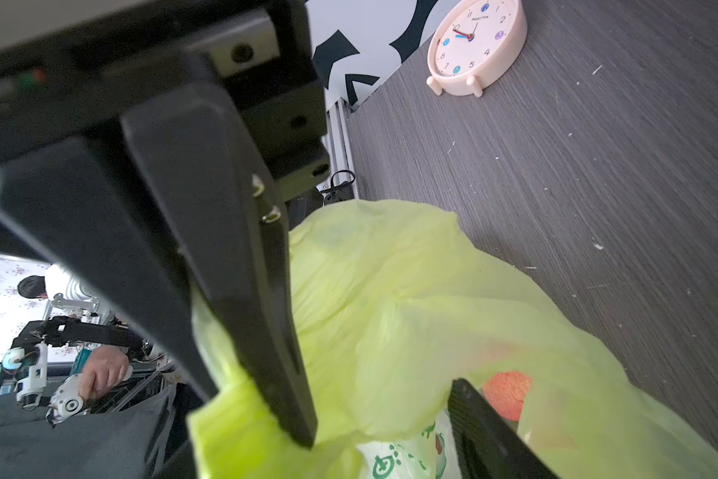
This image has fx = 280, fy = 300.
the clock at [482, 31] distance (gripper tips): 43.0 cm
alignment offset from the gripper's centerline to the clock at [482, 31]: right: 15.4 cm and up: 14.6 cm
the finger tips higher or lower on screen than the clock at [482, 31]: lower
